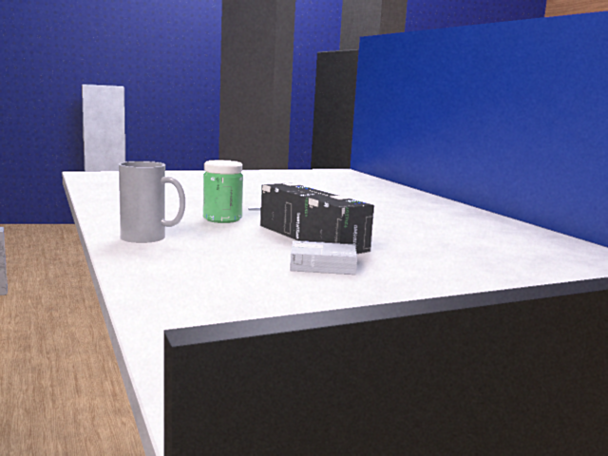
depth reading for the box seen at x=323, y=257: 30.2 in
camera depth of the jar seen at x=222, y=192: 39.2 in
the mug seen at x=145, y=201 camera depth: 33.6 in
the surface at x=204, y=198 camera depth: 39.9 in
range the surface at x=363, y=437 to the jar seen at x=222, y=192: 28.0 in
camera distance the surface at x=152, y=208 minus the surface at x=363, y=437: 21.0 in
the box seen at x=323, y=257 distance from the mug seen at x=145, y=201: 11.0 in
